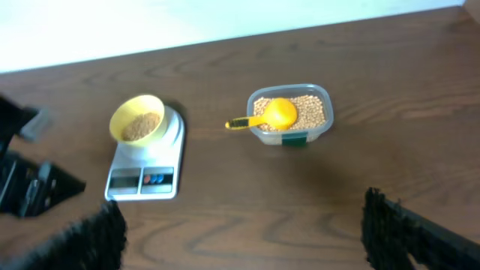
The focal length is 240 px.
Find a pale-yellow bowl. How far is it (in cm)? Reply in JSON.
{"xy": [144, 104], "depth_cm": 53.8}
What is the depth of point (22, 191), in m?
0.28
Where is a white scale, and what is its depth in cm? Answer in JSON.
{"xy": [144, 172], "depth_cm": 50.3}
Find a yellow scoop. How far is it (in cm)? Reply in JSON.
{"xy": [279, 116], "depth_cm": 45.7}
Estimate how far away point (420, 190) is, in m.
0.42
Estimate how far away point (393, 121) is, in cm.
49.2
